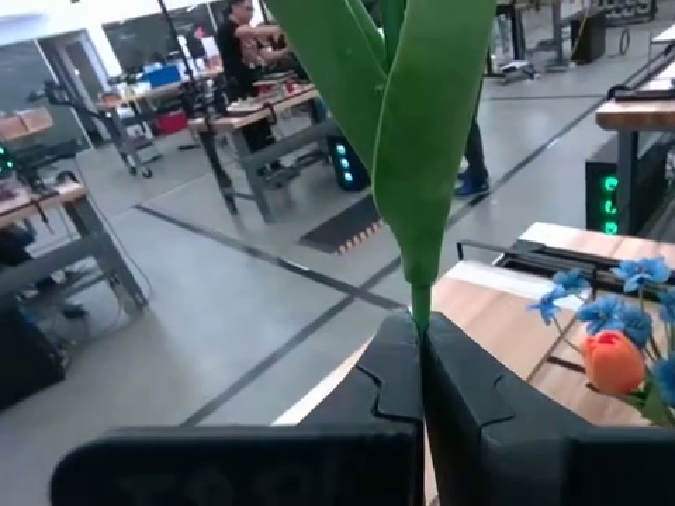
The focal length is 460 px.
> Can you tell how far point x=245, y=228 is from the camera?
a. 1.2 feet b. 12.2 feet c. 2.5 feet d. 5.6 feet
b
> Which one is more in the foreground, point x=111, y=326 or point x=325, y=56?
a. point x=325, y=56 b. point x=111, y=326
a
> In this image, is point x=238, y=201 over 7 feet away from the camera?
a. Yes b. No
a
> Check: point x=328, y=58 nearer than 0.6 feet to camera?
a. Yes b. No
a
